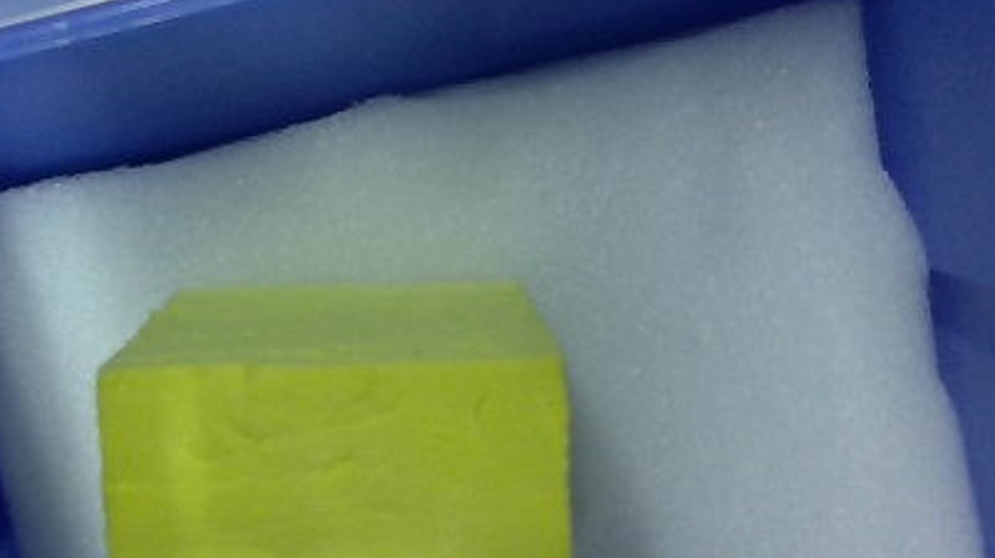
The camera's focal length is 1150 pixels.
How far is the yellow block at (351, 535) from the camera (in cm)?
15.1
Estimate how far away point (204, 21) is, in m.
0.174
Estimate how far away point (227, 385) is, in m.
0.149
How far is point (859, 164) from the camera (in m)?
0.202
